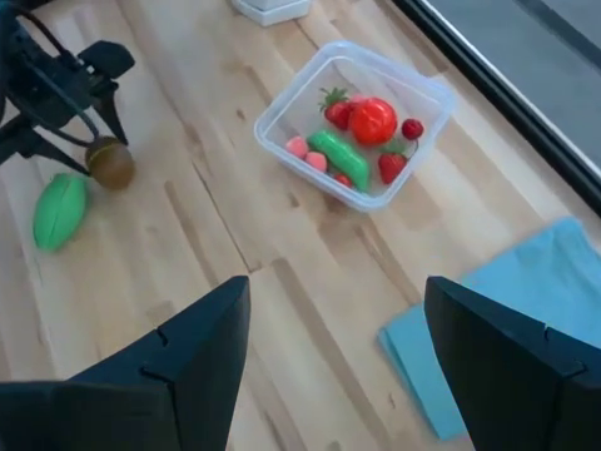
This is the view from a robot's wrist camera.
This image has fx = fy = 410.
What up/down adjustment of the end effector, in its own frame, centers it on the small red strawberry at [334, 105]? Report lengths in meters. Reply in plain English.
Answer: The TCP, moving up or down in the tool frame to center on the small red strawberry at [334, 105], needs to go 0.016 m up.
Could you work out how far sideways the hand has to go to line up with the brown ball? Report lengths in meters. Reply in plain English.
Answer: The left/right gap between the gripper fingers and the brown ball measures 0.248 m left.
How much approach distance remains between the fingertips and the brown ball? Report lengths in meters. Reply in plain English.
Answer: Along the gripper's pointing direction, the brown ball lies ahead of the fingertips by 0.373 m.
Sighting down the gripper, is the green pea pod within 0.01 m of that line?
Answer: no
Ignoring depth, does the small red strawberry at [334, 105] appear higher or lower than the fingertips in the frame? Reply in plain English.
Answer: In the frame, the small red strawberry at [334, 105] appears higher than the fingertips.
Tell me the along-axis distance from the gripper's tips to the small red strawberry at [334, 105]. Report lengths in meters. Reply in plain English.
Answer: Looking down the gripper's axis, the fingertips are behind the small red strawberry at [334, 105] by 0.406 m.
